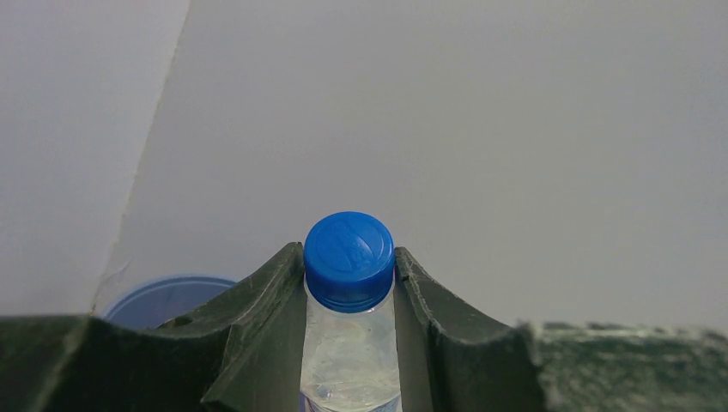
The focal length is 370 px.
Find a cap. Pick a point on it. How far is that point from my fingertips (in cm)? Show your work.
Where the fingertips would meet: at (349, 252), depth ~ 14.9 cm
Cap: at (349, 245), depth ~ 11.9 cm
Ahead = object depth - fingertip depth = 11.9 - 14.9 = -3.0 cm
Right of the fingertips ~ 0.1 cm
Down from the fingertips ~ -0.6 cm
Straight-line distance = sqrt(ahead**2 + right**2 + down**2) = sqrt((-3.0)**2 + 0.1**2 + (-0.6)**2) = 3.1 cm
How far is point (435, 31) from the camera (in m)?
0.438
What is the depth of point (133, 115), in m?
0.449
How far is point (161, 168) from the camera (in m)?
0.517
